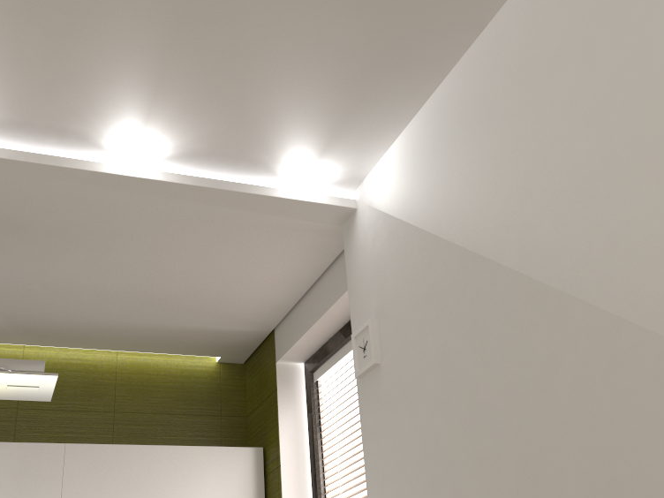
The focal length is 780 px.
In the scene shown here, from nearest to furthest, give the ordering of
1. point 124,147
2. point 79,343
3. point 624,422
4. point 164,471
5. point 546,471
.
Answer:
point 624,422, point 546,471, point 124,147, point 164,471, point 79,343

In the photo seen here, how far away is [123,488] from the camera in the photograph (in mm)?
3983

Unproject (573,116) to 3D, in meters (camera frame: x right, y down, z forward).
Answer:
(0.63, -0.34, 2.04)

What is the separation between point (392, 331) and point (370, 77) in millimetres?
910

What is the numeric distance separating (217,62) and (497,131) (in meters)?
0.92

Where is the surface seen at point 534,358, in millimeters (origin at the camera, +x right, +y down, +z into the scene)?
(536, 288, 2079)

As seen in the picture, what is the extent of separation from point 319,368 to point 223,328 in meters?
0.59

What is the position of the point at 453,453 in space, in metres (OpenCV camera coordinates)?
(0.37, 0.62, 2.39)

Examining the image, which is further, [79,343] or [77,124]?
[79,343]

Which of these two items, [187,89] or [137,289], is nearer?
[187,89]

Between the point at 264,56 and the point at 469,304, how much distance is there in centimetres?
103

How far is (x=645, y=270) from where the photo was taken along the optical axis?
1.75 metres

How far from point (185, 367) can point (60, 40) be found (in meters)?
2.73

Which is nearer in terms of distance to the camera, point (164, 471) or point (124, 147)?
point (124, 147)

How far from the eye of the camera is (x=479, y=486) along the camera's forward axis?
2.24 metres

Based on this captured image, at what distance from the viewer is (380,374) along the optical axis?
115 inches

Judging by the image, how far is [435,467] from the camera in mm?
2477

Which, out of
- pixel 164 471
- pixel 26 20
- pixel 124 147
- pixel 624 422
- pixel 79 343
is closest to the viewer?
pixel 624 422

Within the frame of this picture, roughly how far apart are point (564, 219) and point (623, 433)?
561 mm

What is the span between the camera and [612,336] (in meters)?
1.82

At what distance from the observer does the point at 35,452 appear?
390cm

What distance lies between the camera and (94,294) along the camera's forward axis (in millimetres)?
3835

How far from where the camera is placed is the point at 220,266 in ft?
12.0
